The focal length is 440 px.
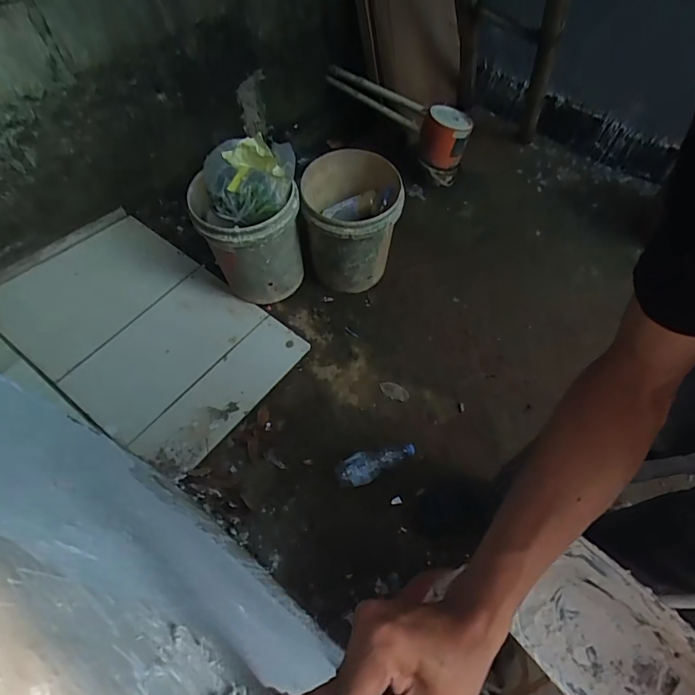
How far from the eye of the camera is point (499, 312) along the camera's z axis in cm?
166.6

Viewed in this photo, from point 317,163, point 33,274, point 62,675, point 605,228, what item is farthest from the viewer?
point 605,228

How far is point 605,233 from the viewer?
1.841m

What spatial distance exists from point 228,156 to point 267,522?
3.449 feet

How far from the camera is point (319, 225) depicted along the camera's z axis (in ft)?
4.360

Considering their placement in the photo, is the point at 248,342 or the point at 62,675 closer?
the point at 62,675

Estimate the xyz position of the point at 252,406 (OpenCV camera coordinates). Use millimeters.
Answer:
(-304, 187, 1415)

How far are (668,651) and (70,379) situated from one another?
1.569 metres

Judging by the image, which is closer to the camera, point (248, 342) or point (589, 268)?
point (248, 342)

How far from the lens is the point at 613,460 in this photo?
34.6 cm

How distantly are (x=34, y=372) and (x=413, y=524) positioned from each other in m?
1.257

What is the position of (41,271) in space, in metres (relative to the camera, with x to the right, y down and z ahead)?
(-1.147, -0.286, 1.669)

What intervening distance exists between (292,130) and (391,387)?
1.440 meters

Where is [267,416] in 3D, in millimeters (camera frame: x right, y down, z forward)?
(-254, 219, 1407)

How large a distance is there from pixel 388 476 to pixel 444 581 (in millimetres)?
493

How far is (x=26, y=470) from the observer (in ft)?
1.182

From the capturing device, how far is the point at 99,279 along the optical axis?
174.8 cm

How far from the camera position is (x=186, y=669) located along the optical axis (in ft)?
0.860

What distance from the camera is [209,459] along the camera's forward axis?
131.6 centimetres

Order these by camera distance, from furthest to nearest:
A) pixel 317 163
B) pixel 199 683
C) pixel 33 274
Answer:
pixel 33 274
pixel 317 163
pixel 199 683

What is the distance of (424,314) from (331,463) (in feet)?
2.104

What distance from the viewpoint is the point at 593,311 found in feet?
5.243

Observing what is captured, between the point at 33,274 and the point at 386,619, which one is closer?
the point at 386,619
